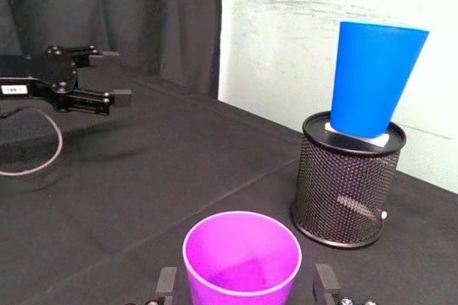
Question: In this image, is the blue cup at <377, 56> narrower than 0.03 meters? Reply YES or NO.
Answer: NO

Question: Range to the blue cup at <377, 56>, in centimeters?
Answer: 23.3

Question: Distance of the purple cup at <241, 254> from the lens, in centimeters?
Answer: 22.0

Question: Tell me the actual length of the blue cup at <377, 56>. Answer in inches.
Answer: 3.2

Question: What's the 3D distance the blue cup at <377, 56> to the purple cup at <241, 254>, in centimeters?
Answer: 16.6

